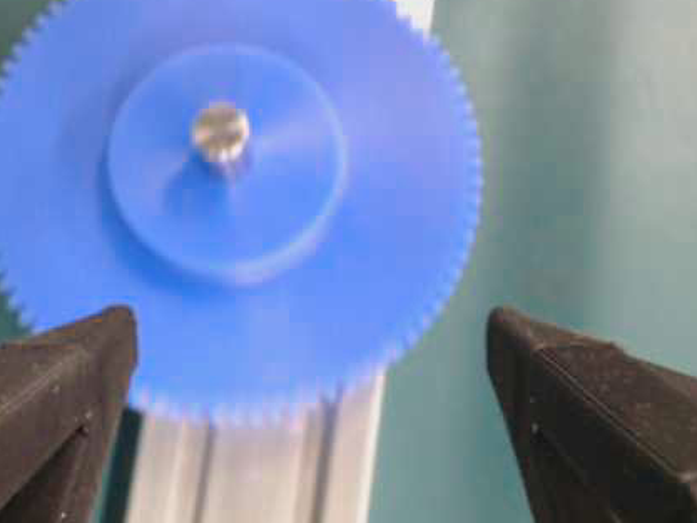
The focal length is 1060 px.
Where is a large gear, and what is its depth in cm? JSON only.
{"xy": [281, 278], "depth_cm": 23.4}
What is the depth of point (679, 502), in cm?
9.9
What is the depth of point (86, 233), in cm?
23.2
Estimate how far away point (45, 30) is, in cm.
23.4
